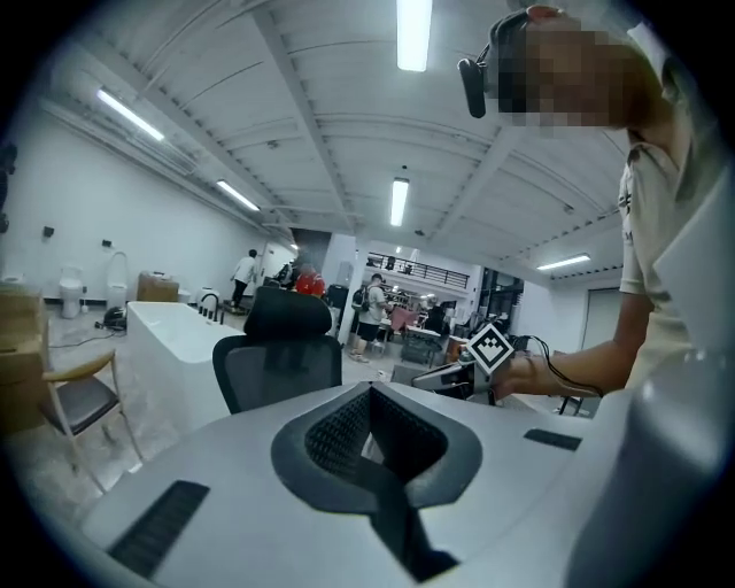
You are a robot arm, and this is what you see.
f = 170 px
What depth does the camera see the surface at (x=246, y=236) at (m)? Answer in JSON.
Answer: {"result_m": 4.427}
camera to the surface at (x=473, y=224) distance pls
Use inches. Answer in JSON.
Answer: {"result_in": 110.3}
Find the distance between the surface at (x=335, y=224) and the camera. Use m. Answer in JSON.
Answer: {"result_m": 4.145}
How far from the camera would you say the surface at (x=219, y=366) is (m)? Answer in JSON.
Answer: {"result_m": 0.375}
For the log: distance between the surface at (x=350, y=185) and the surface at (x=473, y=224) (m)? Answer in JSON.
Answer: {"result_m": 2.334}
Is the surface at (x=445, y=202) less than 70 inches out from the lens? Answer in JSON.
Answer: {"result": false}
